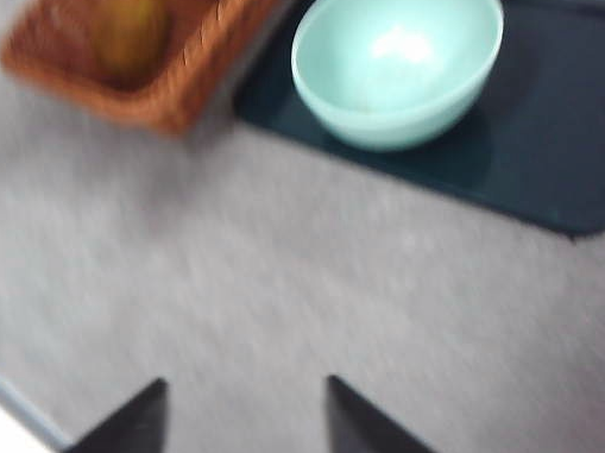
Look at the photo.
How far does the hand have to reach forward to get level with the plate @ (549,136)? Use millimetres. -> 222 mm
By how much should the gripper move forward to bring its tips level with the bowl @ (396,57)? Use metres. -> 0.293 m
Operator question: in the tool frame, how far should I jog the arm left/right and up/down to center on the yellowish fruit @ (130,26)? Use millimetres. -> Left: 87 mm, then up: 94 mm
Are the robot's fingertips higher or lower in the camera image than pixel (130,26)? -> Lower
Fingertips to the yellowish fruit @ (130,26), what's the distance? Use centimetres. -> 36.9 cm
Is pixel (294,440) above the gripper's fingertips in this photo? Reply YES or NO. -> NO
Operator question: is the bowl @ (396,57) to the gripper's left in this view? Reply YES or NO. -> NO
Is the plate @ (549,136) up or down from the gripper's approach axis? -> Up
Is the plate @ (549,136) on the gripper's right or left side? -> Right
